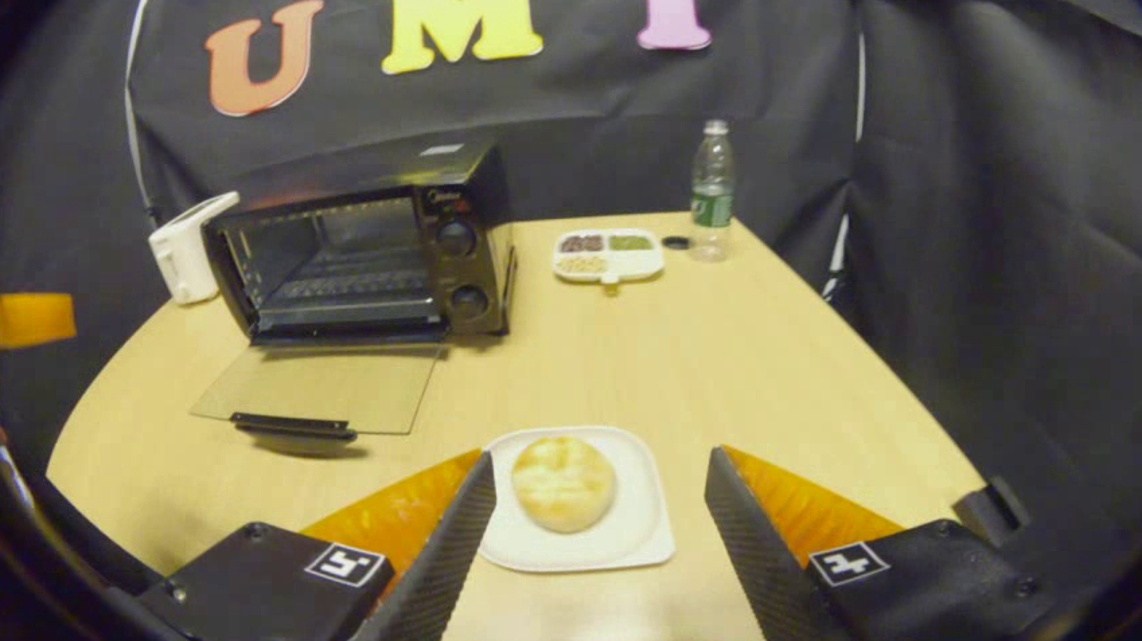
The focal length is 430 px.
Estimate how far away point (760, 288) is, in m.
0.528
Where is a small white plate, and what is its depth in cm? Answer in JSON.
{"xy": [649, 511], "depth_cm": 26.6}
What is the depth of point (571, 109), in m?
0.840
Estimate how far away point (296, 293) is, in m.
0.475
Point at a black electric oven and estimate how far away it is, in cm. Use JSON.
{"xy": [367, 242], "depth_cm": 59.3}
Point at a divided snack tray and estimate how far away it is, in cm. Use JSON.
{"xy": [608, 254], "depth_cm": 59.5}
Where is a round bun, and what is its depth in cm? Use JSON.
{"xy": [564, 481], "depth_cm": 25.6}
